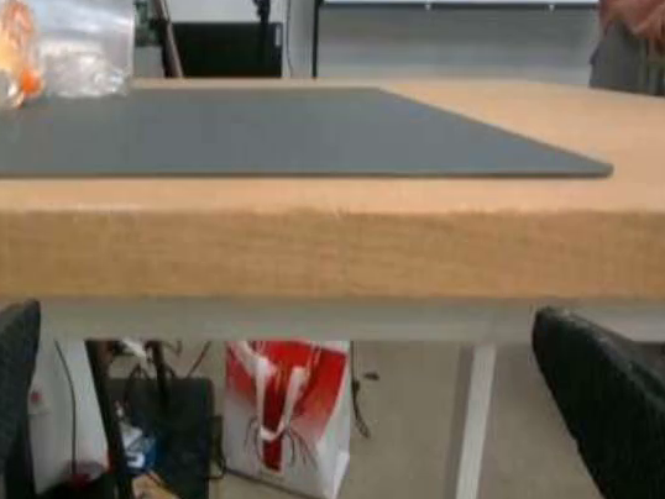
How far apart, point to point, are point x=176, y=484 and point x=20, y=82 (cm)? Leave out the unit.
97.9
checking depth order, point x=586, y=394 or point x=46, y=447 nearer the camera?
point x=586, y=394
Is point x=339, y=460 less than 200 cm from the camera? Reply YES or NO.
YES.
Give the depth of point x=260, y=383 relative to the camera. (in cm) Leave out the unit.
134.8
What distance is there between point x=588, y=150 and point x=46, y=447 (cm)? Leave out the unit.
108.0
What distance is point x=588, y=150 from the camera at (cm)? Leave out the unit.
26.9
